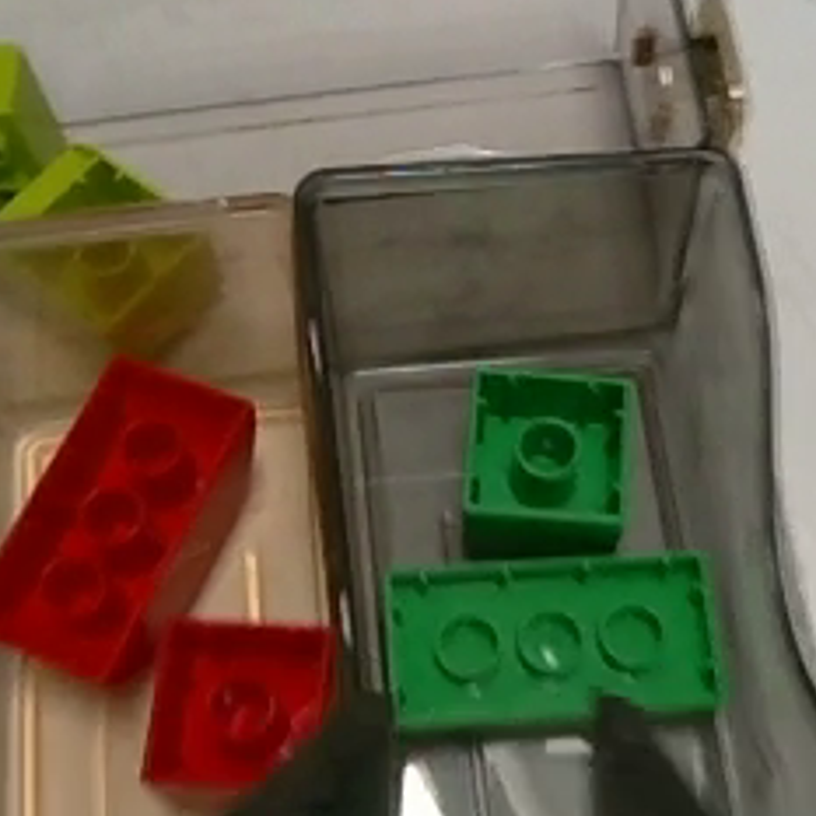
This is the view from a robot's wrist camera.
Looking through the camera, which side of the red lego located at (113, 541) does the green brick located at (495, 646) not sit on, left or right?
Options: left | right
left
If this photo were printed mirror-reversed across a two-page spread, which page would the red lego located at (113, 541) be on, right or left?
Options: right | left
right
